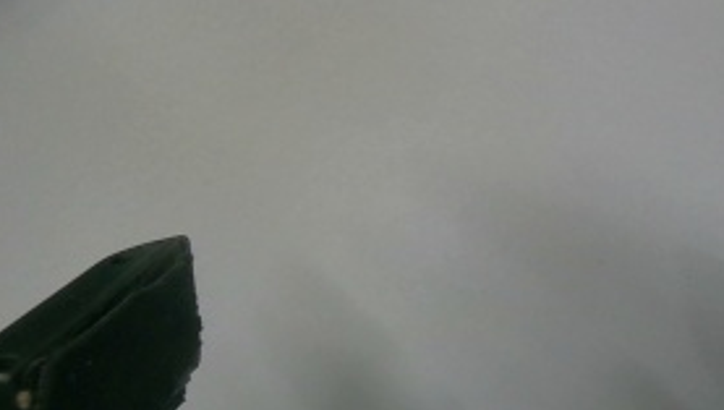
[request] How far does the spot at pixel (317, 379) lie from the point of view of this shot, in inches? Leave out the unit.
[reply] 5.4
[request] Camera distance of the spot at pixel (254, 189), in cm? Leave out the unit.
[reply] 18.3
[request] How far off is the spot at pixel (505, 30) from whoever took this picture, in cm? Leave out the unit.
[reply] 19.4
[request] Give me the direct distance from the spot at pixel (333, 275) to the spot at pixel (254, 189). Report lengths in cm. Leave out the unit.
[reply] 4.6
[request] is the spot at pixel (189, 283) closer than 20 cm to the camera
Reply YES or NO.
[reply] YES.
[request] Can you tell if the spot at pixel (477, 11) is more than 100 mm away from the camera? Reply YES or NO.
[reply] YES.
